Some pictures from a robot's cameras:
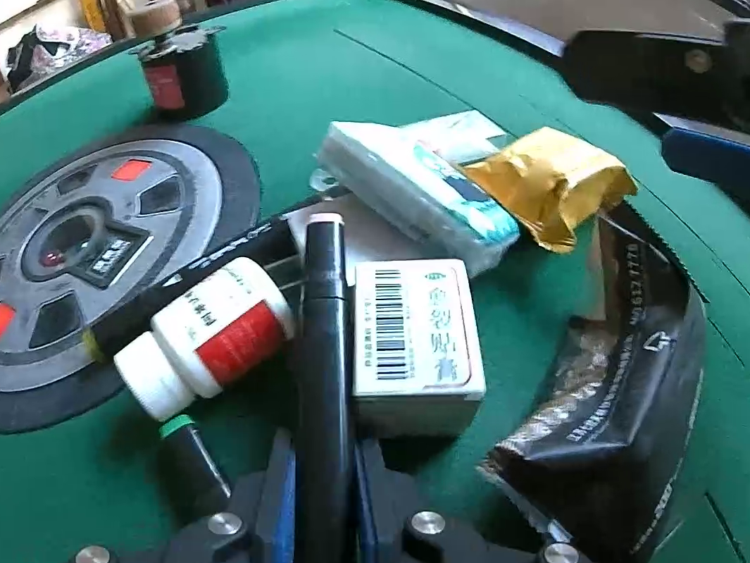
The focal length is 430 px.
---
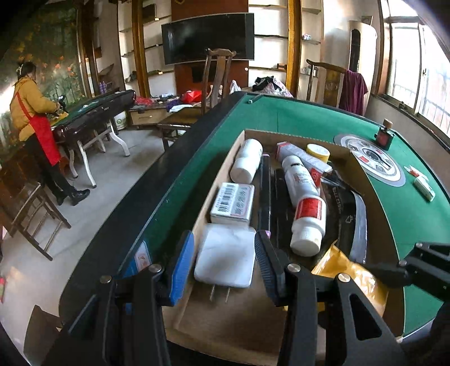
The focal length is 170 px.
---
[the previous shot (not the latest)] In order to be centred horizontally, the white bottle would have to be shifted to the right.
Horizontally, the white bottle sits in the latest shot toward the right.
